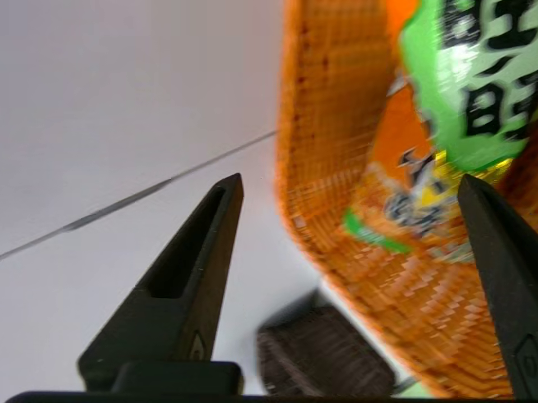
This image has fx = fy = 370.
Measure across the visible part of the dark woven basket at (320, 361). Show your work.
Physical size ~ 14.8 cm
Opposite edges: (258, 351), (375, 351)
Size in pixels = 375 - 258 = 117 px
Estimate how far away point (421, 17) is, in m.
0.119
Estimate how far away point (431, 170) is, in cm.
14.3
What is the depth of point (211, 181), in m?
0.210
